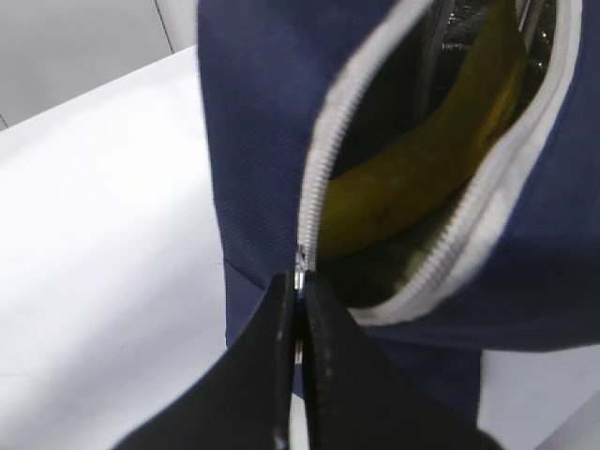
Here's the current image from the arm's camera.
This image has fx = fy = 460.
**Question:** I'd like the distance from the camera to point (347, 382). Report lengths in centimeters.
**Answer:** 7.2 centimeters

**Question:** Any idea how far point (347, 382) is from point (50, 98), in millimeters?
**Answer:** 1080 millimeters

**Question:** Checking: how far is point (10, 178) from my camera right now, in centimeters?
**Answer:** 49.8 centimeters

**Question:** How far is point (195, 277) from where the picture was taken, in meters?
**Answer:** 0.335 meters

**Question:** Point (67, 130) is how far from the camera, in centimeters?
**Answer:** 56.2 centimeters

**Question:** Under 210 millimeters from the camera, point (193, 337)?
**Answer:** No

